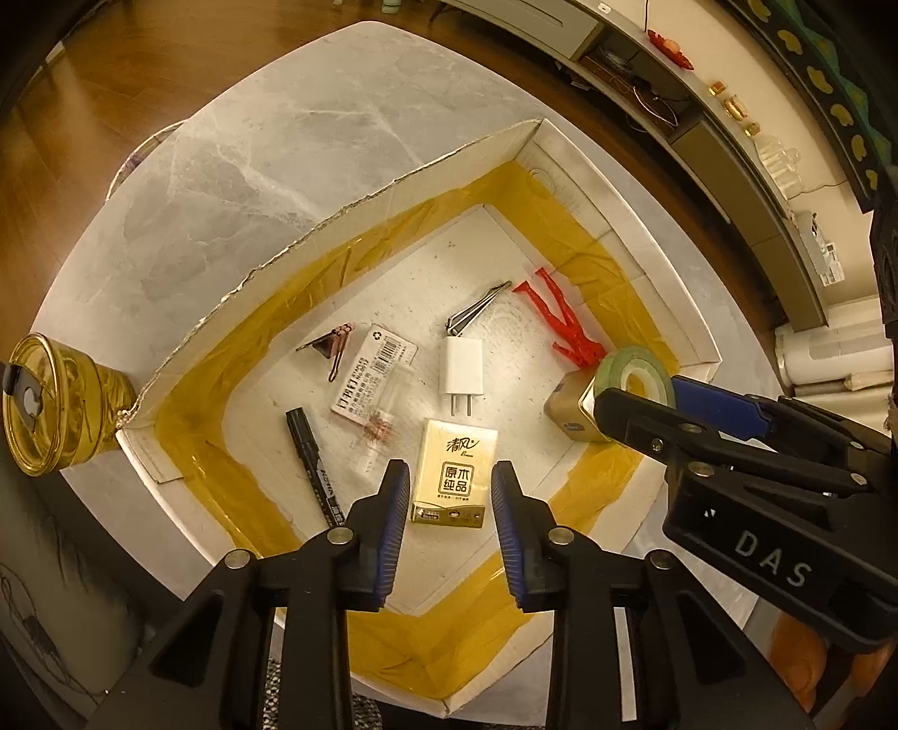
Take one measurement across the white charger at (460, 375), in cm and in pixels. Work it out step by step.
Actual span ≈ 3.1 cm
Endpoints: (440, 375), (482, 375)
Span in pixels = 482 − 440 = 42 px
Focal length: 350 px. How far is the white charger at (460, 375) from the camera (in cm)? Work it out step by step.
Distance from the camera = focal length × actual span / span in pixels = 350 × 3.1 / 42 = 25.8 cm
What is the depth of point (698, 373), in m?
0.219
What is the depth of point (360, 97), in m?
0.278
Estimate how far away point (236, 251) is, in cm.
23.2
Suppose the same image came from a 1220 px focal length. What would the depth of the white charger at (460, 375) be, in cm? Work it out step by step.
Distance from the camera = focal length × actual span / span in pixels = 1220 × 3.1 / 42 = 90.0 cm
